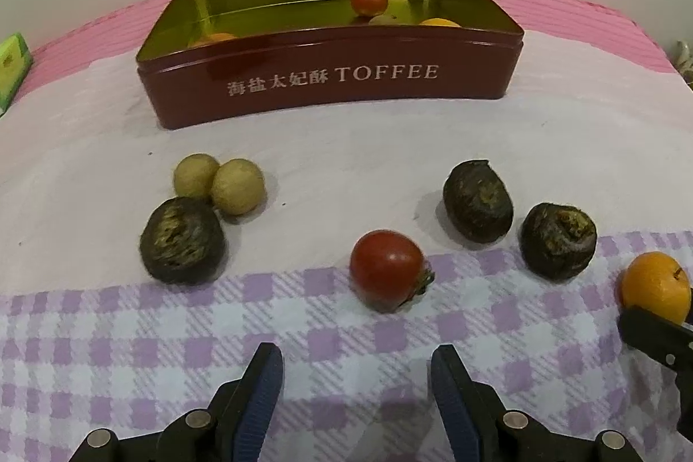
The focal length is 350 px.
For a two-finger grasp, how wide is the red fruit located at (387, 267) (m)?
About 0.03 m
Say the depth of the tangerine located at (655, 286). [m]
About 0.12 m
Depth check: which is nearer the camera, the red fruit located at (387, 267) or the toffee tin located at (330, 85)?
The red fruit
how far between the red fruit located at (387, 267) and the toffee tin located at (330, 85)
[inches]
About 5 in
